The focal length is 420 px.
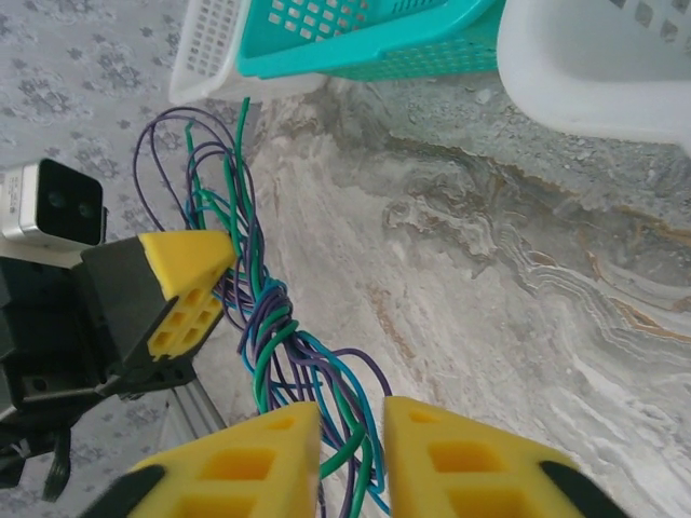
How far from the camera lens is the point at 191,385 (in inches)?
22.46

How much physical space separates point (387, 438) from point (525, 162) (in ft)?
0.65

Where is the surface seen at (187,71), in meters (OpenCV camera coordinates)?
(-0.204, -0.240, 0.534)

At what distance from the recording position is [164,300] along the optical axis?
180 millimetres

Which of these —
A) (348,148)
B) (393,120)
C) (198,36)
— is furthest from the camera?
(198,36)

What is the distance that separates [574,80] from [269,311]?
0.13 metres

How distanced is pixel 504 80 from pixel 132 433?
0.70m

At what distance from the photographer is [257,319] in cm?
16.5

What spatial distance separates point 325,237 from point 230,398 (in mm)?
231

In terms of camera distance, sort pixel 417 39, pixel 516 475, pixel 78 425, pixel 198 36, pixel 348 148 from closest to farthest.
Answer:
pixel 516 475, pixel 417 39, pixel 348 148, pixel 198 36, pixel 78 425

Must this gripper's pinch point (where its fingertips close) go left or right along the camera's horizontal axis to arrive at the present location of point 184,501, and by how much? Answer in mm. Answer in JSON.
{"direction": "left", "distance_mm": 24}

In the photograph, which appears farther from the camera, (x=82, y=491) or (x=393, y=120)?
(x=82, y=491)

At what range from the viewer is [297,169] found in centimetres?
44.1

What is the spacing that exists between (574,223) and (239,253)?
0.17 meters

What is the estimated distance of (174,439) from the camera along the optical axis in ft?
1.95

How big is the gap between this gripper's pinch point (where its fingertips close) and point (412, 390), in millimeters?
189

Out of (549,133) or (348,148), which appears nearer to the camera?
(549,133)

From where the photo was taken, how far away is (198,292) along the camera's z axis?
198 mm

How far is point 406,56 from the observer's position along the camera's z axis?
0.24 m

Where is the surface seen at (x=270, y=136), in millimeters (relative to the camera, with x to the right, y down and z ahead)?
(-93, -149, 509)

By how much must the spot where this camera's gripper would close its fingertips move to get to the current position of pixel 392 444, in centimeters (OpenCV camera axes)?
(0.7, -0.2, -1.6)

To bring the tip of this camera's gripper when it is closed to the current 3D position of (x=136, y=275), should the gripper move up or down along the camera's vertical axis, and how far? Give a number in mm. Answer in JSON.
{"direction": "up", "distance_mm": 28}

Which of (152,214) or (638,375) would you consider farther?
(152,214)

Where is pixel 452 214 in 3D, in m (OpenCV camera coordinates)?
(0.068, -0.029, 0.270)

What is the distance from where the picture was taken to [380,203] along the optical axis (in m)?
0.33

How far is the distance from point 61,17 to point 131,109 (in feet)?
0.37

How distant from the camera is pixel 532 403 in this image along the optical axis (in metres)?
0.21
